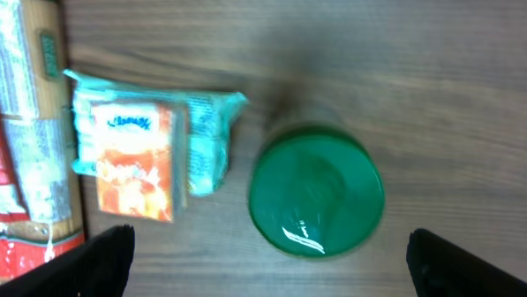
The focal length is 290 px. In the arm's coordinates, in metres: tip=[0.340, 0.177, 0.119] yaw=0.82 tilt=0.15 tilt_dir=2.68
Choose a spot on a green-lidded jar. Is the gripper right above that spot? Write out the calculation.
Green-lidded jar: at (316, 192)
Going straight down, the gripper lands at: (275, 186)
Offset right in the picture ~ 0.019 m
Offset up in the picture ~ -0.001 m
Picture right, in the arm's axes = (cos(yaw), sin(yaw)) = (cos(0.82), sin(0.82)) = (0.682, 0.731)
Picture up, in the arm's axes = (-sin(yaw), cos(yaw)) = (-0.731, 0.682)
Move = offset right * picture right + offset up * picture up = 0.019 * (0.682, 0.731) + (-0.001) * (-0.731, 0.682) = (0.014, 0.013) m
Goal = tip + move = (0.340, 0.177) + (0.014, 0.013) = (0.354, 0.190) m
Distance to move = sqrt(0.014**2 + 0.013**2) = 0.019 m
Lined up (within 0.02 m)? 0.019 < 0.02, so yes
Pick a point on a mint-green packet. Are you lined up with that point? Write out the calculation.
Mint-green packet: at (214, 106)
Going straight down, the gripper lands at: (275, 186)
Offset right in the picture ~ -0.042 m
Offset up in the picture ~ 0.026 m
Picture right, in the arm's axes = (cos(yaw), sin(yaw)) = (cos(0.82), sin(0.82)) = (0.682, 0.731)
Picture up, in the arm's axes = (-sin(yaw), cos(yaw)) = (-0.731, 0.682)
Move = offset right * picture right + offset up * picture up = -0.042 * (0.682, 0.731) + 0.026 * (-0.731, 0.682) = (-0.048, -0.013) m
Goal = tip + move = (0.340, 0.177) + (-0.048, -0.013) = (0.292, 0.164) m
Distance to move = sqrt((-0.048)**2 + (-0.013)**2) = 0.050 m
Lined up (within 0.02 m)? 0.050 >= 0.02, so no
